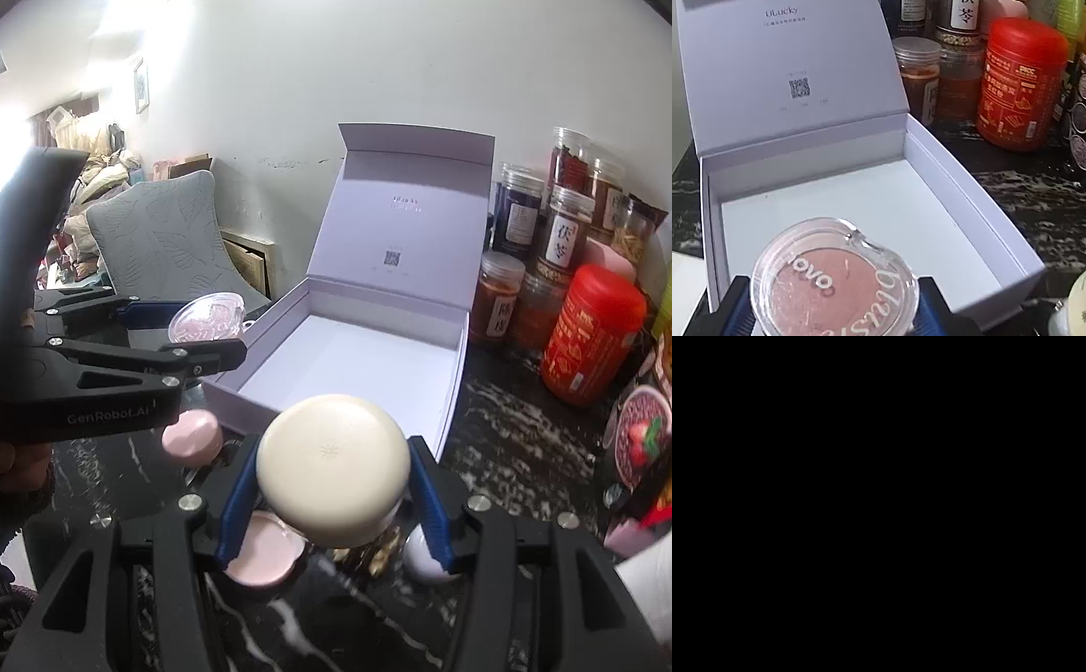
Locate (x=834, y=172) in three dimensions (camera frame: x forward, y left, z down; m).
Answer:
(0.383, 0.048, 0.005)

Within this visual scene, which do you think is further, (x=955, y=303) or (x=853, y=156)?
(x=853, y=156)

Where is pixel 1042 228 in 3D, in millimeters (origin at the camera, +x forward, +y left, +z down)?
(336, -171, 60)

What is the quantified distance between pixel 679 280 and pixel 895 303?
0.236 metres

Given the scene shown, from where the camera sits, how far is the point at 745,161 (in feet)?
1.084

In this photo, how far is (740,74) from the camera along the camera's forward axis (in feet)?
1.067

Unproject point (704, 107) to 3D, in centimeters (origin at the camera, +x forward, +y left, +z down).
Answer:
(31.2, 16.8, -6.1)

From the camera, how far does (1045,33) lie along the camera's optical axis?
1.202ft

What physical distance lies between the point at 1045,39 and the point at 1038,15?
162 mm

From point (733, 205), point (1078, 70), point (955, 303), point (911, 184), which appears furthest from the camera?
point (1078, 70)

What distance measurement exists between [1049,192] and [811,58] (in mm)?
304

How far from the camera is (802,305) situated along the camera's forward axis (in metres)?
0.101

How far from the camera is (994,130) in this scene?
43.2 cm

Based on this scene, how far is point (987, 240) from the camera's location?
0.290 m

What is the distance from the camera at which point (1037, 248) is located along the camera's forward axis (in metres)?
0.316

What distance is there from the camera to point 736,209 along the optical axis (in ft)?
1.089

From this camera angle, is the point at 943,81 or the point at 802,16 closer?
the point at 802,16

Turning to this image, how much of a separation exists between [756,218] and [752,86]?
13.1 cm

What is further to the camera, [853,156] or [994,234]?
[853,156]

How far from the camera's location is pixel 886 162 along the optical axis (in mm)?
400

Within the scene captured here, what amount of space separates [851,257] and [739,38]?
0.979 feet

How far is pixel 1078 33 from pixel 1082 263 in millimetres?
319

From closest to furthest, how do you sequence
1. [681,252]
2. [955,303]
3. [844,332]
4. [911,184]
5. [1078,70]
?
[844,332] < [955,303] < [681,252] < [911,184] < [1078,70]
